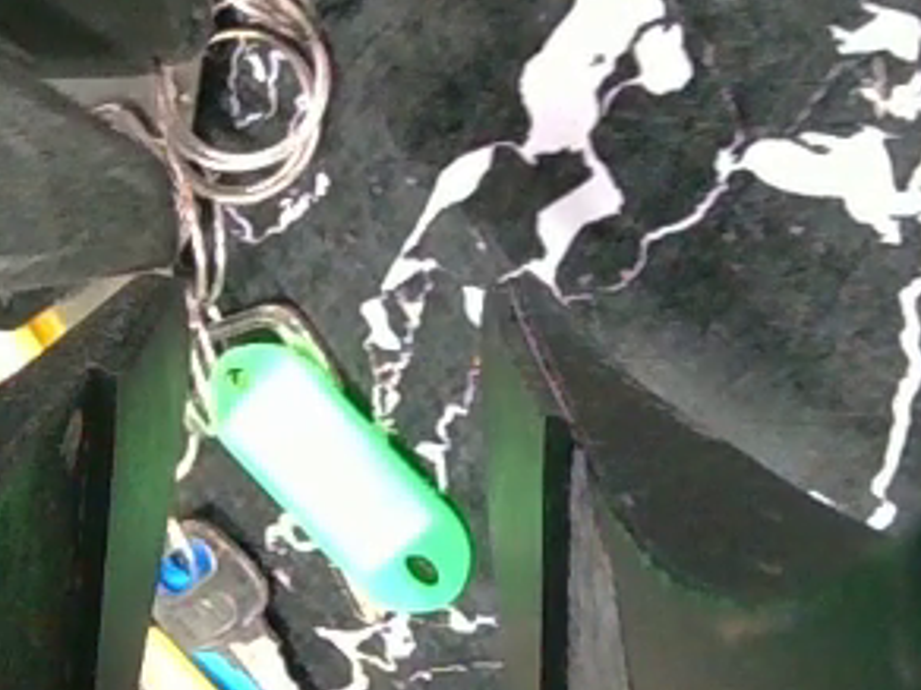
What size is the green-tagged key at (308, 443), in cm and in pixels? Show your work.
Physical size ≈ 5.0 cm
Opposite edges: (224, 353), (454, 600)
Size in the image = √((454 − 224)² + (600 − 353)²) = 338 px
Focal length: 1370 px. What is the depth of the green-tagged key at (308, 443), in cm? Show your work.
Distance from the camera = focal length × physical size ÷ size in the image = 1370 × 5.0 ÷ 338 = 20.3 cm
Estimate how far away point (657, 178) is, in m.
0.17
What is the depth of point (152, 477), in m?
0.13
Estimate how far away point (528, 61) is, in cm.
16.9
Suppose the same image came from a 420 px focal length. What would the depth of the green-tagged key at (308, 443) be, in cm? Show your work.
Distance from the camera = focal length × physical size ÷ size in the image = 420 × 5.0 ÷ 338 = 6.2 cm
